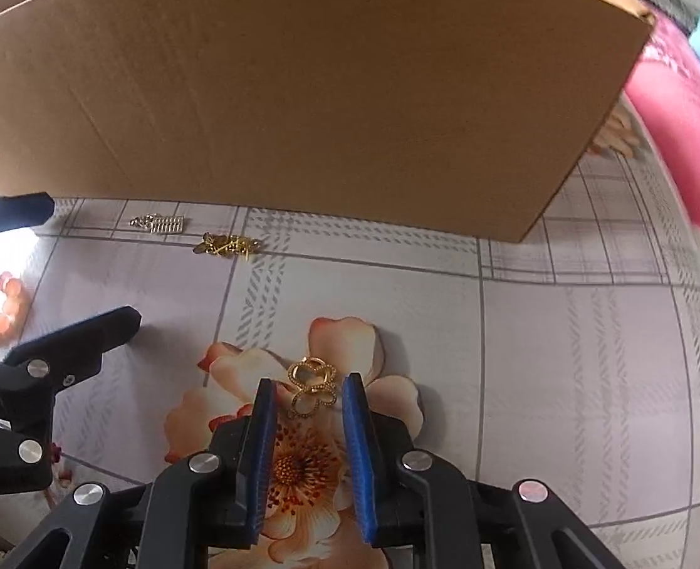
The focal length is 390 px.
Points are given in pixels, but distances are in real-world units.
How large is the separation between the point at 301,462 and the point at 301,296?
2.43 inches

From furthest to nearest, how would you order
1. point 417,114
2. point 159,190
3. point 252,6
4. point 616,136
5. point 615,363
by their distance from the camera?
point 616,136 → point 159,190 → point 615,363 → point 417,114 → point 252,6

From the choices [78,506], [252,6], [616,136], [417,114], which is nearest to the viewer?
[78,506]

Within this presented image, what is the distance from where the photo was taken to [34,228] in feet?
0.512

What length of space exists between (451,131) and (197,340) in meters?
0.115

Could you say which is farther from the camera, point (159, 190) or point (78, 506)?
point (159, 190)

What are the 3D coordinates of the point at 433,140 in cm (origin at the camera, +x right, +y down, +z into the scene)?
(2.7, -4.5, 11.4)

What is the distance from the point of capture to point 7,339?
12.8cm

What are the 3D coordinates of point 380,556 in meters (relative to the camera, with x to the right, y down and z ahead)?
(0.013, 0.090, 0.105)

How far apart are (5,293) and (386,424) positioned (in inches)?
7.41

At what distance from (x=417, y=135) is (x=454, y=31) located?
0.130 feet

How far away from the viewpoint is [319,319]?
0.143 metres

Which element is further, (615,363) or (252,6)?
(615,363)

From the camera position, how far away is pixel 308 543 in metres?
0.106

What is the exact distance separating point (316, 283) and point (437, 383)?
0.194ft

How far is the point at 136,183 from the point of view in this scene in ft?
0.491

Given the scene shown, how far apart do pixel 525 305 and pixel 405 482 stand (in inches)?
3.98

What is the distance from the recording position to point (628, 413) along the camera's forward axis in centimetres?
11.8

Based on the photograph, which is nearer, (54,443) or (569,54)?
(569,54)

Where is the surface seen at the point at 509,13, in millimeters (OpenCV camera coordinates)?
(40, -64, 69)

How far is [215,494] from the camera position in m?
0.069

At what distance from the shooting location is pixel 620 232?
6.07 inches

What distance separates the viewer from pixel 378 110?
0.348ft
